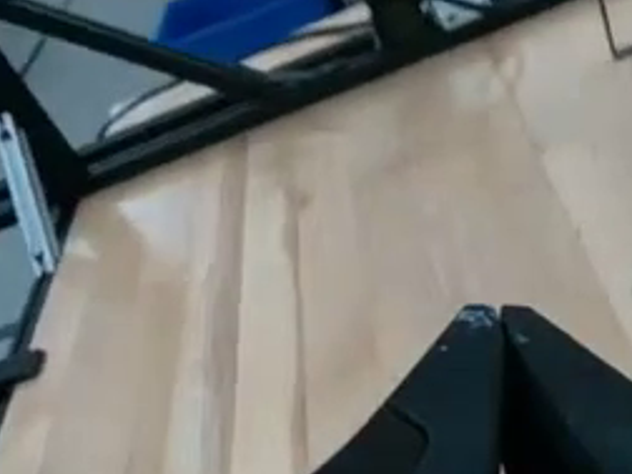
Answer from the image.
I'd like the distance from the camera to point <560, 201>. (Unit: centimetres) Approximately 52.6 centimetres.
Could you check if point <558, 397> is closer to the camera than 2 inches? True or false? False
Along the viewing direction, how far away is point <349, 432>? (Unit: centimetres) Around 46.2 centimetres.
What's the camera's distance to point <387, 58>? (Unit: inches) 29.8 inches, roughly.
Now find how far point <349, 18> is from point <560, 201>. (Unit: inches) Around 17.6 inches.
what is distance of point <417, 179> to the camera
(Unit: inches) It's about 24.3 inches away.
